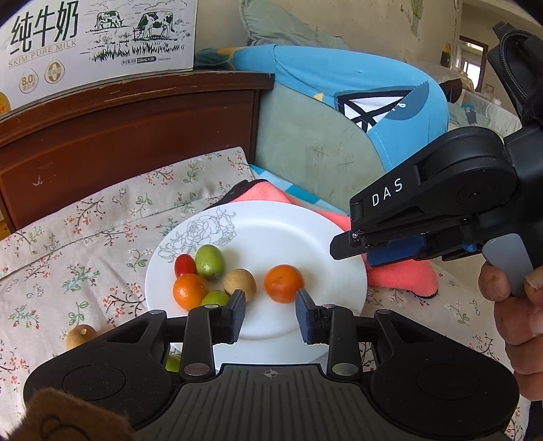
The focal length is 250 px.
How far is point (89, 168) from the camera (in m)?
0.266
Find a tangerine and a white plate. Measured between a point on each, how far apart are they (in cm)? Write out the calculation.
Tangerine: at (283, 281), depth ≈ 19.7 cm
White plate: at (257, 236), depth ≈ 27.4 cm
Offset across the image ≈ 4.3 cm
Depth offset = 27.4 - 19.7 = 7.7 cm
Straight-line distance = √(offset across the image² + depth offset²) = √(4.3² + 7.7²) = 8.8 cm
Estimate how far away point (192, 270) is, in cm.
21.5
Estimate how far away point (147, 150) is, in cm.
31.7
